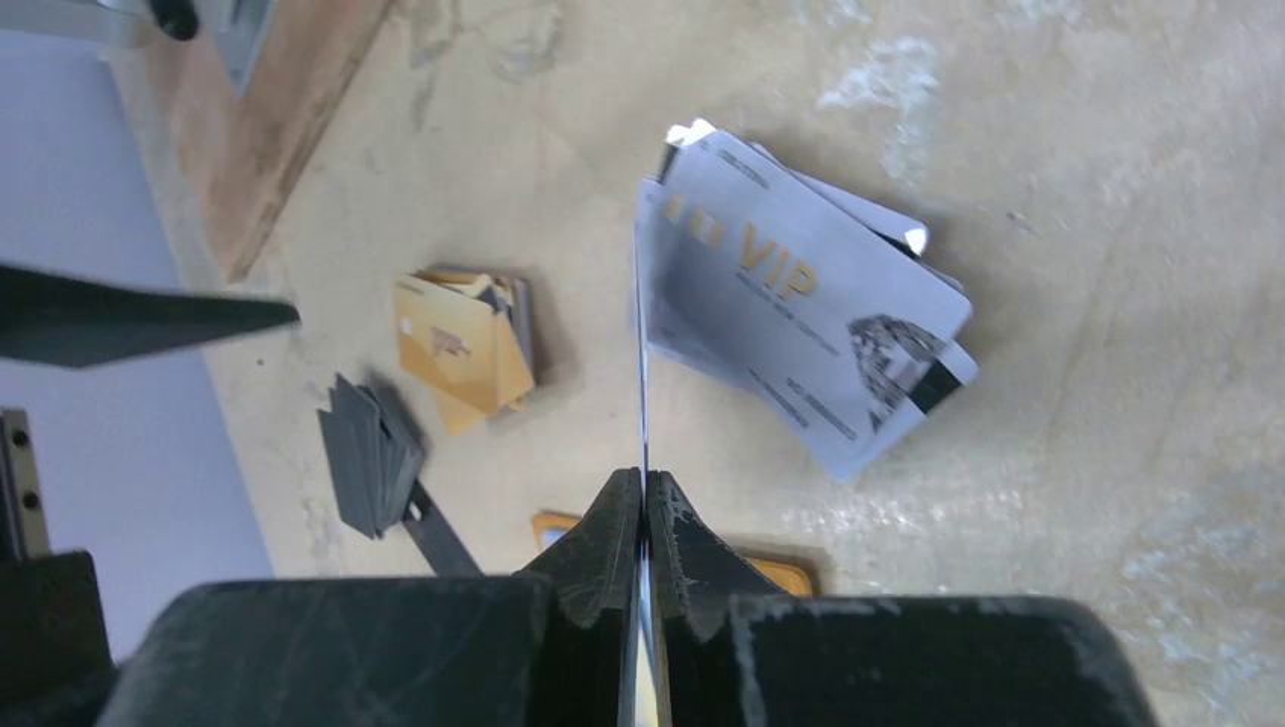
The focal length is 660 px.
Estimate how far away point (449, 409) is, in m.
0.329
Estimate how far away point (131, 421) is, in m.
0.706
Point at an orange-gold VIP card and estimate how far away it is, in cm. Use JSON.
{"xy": [461, 311], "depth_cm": 30.1}
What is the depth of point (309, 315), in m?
0.474
